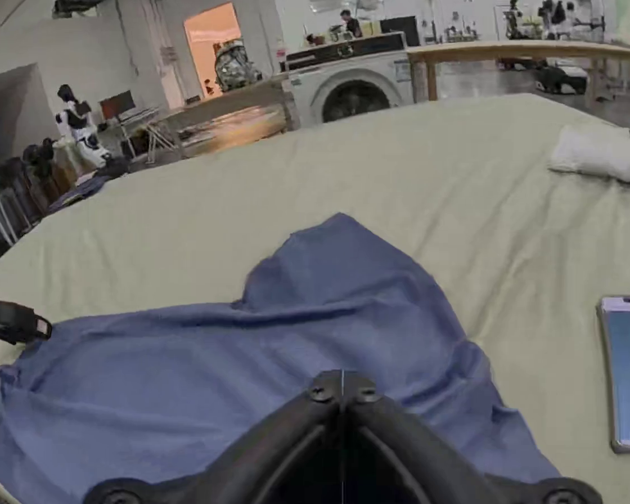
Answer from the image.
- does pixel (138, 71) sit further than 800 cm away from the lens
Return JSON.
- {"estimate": false}
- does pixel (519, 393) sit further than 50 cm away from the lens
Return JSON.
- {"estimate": false}
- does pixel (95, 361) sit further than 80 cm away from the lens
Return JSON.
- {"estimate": false}
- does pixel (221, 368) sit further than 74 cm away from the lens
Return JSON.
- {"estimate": false}
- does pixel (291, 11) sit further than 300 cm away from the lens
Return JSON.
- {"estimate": true}
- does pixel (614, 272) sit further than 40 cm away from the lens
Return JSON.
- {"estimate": false}
